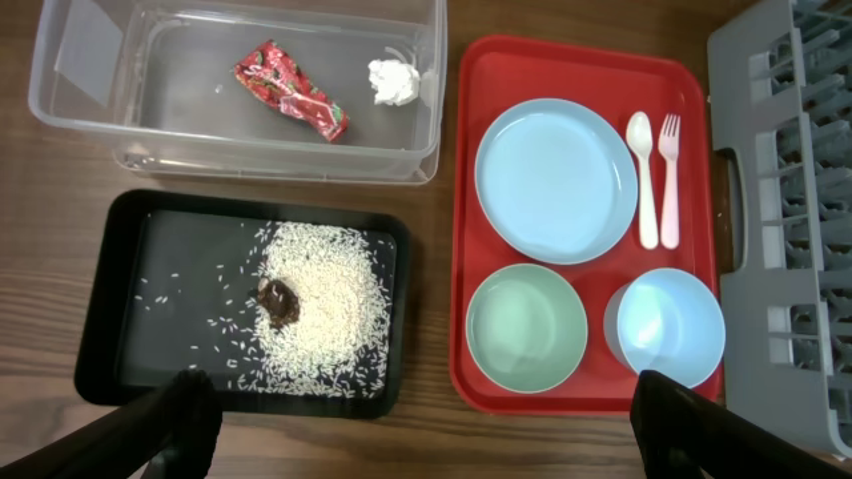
The breadth of the red snack wrapper at <268, 72> is about 0.045 m.
Measured from the camera, the white fork at <670, 133> is 0.505 m away.
The width of the pale blue plate at <557, 192> is 0.183 m.
